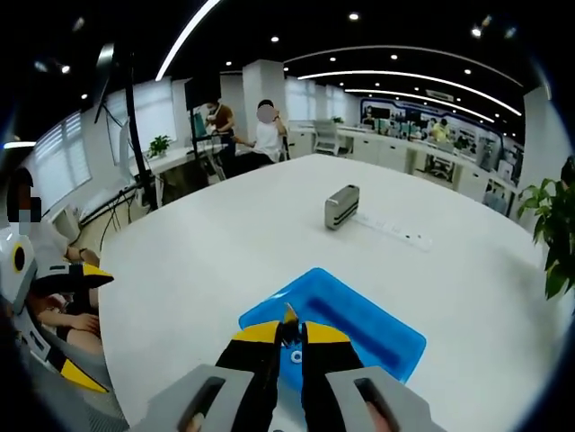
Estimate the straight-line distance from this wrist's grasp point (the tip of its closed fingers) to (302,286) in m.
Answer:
0.101

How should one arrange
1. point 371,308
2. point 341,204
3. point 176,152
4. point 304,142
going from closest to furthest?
point 371,308 → point 341,204 → point 176,152 → point 304,142

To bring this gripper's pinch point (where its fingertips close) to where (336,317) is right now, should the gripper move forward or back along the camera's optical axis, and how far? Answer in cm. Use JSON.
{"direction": "forward", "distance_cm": 9.6}

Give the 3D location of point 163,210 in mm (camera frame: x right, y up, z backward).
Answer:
(-434, 65, -545)

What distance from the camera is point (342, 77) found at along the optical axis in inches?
156.73

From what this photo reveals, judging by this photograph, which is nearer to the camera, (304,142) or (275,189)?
(275,189)

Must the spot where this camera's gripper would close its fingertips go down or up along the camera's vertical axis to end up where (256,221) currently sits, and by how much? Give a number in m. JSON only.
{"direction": "up", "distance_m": 0.079}

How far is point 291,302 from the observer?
0.732 ft

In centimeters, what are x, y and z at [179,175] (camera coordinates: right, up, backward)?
(-142.3, 69.7, -207.9)

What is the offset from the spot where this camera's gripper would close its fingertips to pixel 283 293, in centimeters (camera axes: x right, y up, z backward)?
(-1.1, -1.2, -8.3)

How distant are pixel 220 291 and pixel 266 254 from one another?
0.109 meters

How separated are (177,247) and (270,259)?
21.8 cm

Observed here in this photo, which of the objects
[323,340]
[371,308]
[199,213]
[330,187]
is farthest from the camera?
[330,187]

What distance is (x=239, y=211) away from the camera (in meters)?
0.486

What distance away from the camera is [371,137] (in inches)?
80.36

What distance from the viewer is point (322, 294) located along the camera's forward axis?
0.783 ft

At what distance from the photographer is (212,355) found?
0.182 metres

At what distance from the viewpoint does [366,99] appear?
4817 millimetres

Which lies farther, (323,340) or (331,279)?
(331,279)

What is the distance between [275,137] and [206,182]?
0.946 meters

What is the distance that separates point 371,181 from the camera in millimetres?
652

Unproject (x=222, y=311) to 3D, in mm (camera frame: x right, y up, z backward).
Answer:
(-96, -117, -241)

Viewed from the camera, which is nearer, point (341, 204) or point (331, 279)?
point (331, 279)

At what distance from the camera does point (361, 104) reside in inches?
203.63

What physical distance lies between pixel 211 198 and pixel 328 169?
19.44 inches

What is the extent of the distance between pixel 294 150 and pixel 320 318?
3085 mm

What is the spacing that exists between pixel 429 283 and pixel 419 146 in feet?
8.073
